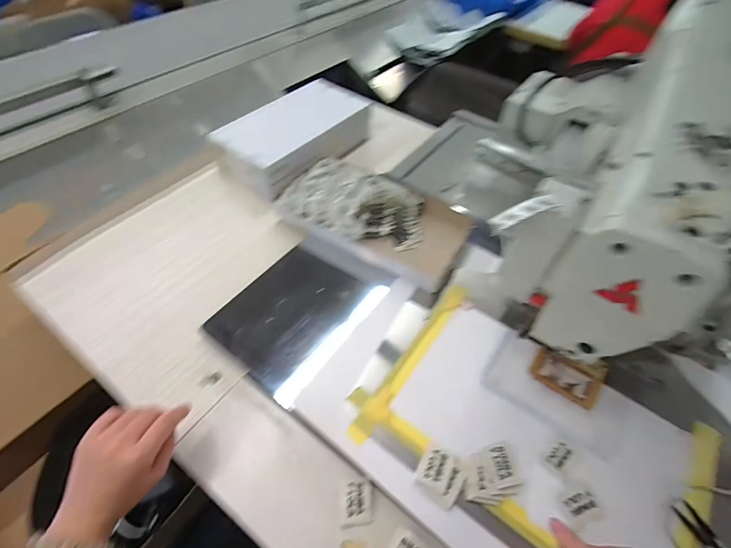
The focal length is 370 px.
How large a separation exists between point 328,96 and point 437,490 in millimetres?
763

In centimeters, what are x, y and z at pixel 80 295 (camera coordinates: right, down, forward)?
(-42.1, 3.1, 53.7)

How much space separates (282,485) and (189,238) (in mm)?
434

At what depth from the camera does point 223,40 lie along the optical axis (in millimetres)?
1184

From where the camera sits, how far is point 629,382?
47.9cm

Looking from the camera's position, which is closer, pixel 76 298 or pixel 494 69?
pixel 76 298

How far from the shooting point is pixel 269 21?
123.8 centimetres

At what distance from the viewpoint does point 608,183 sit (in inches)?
14.45

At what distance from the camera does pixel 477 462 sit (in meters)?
0.419

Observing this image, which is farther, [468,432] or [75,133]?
[75,133]

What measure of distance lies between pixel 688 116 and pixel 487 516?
2.103ft

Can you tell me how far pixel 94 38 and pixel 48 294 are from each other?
96.6 centimetres

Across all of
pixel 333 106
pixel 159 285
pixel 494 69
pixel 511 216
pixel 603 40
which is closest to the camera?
pixel 511 216

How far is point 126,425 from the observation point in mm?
347

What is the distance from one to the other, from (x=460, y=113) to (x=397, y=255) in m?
0.502

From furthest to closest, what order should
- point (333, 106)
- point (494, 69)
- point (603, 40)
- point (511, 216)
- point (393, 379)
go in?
point (494, 69) > point (603, 40) > point (333, 106) > point (393, 379) > point (511, 216)

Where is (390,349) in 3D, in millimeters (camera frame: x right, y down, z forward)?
(33, 101, 496)

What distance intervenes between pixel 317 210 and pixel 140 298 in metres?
0.304

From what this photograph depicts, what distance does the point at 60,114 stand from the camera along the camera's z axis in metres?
0.850

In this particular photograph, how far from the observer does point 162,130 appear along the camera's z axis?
3.162ft

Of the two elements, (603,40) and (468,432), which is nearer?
(468,432)

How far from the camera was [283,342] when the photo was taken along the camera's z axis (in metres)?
0.494

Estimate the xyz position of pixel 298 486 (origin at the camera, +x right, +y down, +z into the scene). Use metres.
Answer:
(-0.075, 0.238, 0.412)
